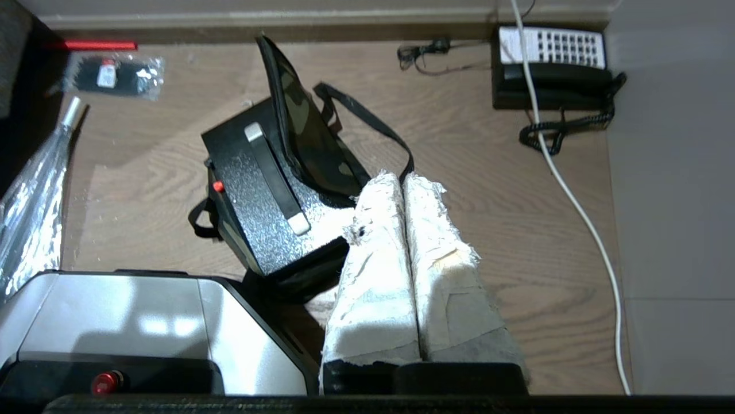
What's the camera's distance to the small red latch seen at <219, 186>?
59.8 cm.

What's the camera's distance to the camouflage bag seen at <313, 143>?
55.0 cm.

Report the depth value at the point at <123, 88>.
81.0 cm.

